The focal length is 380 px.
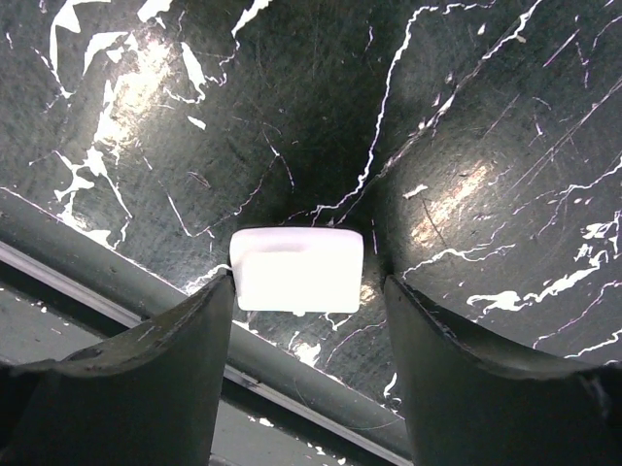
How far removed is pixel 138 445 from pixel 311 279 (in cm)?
8.3

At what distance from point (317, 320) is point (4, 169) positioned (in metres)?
0.13

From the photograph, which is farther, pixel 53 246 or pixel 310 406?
pixel 310 406

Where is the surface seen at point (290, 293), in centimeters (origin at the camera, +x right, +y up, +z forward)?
(-1.0, -2.2, 14.8)

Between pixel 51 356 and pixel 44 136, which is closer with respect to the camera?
pixel 44 136

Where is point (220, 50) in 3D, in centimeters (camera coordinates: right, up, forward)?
(-2.9, 5.7, 11.5)

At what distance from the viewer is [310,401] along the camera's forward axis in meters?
0.19

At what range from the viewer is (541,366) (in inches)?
2.41

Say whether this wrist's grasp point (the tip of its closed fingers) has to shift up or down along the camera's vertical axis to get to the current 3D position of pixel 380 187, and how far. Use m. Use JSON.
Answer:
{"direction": "up", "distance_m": 0.037}

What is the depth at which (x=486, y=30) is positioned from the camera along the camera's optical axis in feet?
0.36

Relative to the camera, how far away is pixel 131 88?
120 mm

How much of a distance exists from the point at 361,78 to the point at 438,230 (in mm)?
61

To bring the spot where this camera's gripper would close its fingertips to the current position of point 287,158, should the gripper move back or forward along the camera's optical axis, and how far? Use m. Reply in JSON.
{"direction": "back", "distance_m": 0.020}

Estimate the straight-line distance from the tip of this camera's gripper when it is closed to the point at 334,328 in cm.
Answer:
2.6

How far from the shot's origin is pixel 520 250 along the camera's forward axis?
143mm

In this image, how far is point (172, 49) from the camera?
115mm

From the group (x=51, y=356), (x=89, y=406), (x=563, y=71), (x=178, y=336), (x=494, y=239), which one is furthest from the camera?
(x=51, y=356)

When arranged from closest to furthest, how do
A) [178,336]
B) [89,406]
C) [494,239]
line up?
1. [89,406]
2. [178,336]
3. [494,239]

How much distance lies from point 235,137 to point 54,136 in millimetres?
62

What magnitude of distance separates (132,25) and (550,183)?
144 mm

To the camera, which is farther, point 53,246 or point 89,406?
point 53,246

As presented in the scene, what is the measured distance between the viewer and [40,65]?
11.8cm

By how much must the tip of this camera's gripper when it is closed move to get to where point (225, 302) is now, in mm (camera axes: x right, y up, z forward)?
(-30, -4, -14)

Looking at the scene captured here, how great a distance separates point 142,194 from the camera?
137 millimetres

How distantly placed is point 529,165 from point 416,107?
4.5 cm

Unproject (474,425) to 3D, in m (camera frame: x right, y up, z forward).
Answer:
(0.029, -0.034, 0.068)

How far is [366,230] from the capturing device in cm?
14.1
